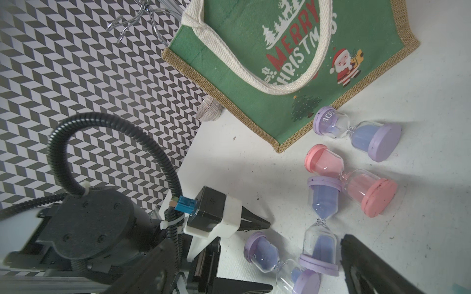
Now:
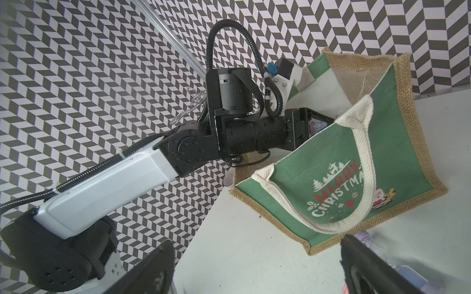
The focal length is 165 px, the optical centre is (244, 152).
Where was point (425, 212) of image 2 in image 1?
[394, 76]
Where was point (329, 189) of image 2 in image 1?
[285, 47]
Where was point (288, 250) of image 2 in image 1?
[260, 156]
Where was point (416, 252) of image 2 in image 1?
[380, 114]
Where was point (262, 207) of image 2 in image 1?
[213, 87]
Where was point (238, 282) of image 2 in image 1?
hidden
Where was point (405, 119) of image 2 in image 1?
out of view
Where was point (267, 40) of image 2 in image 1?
out of view
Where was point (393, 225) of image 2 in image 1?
[360, 99]
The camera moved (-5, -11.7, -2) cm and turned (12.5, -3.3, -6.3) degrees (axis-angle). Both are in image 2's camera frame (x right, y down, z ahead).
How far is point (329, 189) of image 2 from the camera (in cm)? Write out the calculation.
Match in image 1: (285, 47)
Lens distortion: small, but non-square pixels can throw off triangulation
Estimated depth ≈ 23.4 cm
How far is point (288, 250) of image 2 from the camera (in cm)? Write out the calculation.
Match in image 1: (260, 156)
Lens distortion: small, but non-square pixels can throw off triangulation
Estimated depth ≈ 38.1 cm
